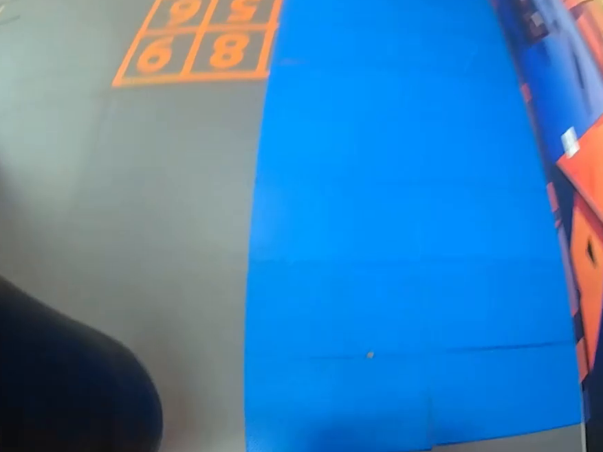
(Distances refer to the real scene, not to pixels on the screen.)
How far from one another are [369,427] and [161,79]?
1735mm

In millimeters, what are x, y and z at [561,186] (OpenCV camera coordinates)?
(1059, -193, 1506)

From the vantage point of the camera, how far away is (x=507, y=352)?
4.314ft

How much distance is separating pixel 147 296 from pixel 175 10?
169.4 centimetres

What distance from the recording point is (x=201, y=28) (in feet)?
6.744

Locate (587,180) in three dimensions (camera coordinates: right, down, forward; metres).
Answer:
(1.062, -0.203, 1.330)

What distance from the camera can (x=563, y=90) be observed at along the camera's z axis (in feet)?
4.879

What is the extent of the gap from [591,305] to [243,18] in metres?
2.173

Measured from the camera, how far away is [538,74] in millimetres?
1695

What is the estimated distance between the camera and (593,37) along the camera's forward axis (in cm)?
122.9

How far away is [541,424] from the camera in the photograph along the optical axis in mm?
1218

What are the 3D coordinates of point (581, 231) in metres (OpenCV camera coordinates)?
(1.061, -0.003, 1.361)

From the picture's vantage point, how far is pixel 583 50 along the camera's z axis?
1312 mm

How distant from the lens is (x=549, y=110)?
1622mm

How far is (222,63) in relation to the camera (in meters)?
1.904
